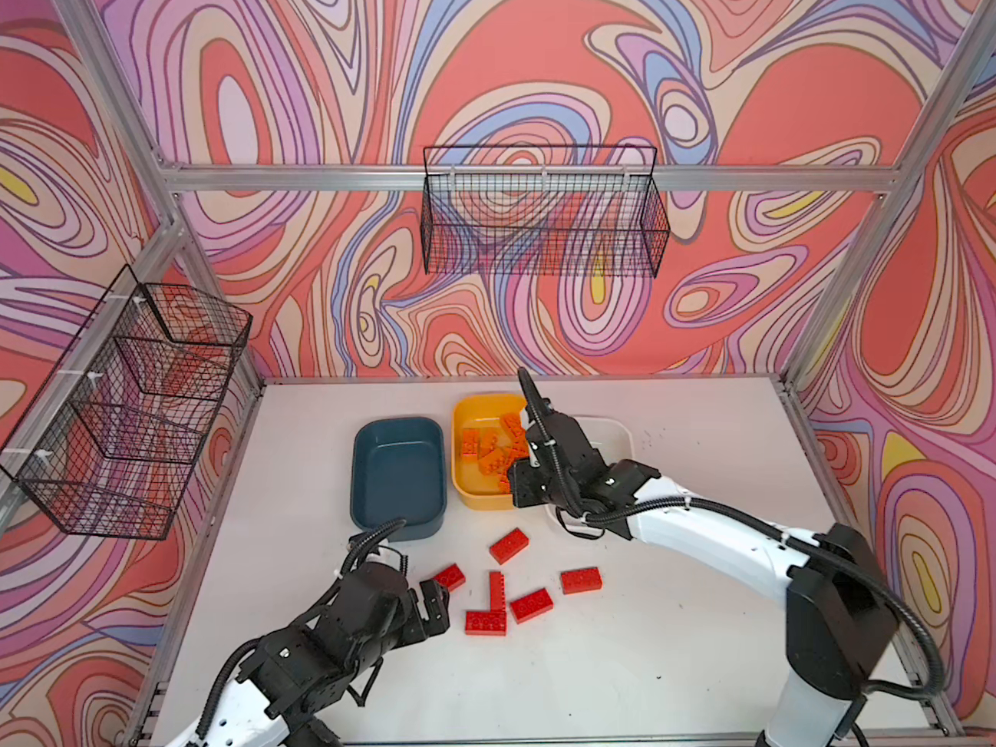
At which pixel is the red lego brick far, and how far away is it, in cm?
(505, 547), 97.1 cm
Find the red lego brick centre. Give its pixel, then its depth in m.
(532, 604), 0.895 m
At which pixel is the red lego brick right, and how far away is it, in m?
(585, 580), 0.927 m
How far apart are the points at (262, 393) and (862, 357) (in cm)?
121.9
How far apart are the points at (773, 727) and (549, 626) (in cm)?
34.3
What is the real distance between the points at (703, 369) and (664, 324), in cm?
17.0
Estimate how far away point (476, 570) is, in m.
0.944
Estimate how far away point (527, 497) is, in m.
0.781
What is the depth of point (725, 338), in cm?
122.8
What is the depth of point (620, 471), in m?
0.647
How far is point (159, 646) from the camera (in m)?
0.914
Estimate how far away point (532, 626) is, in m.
0.894
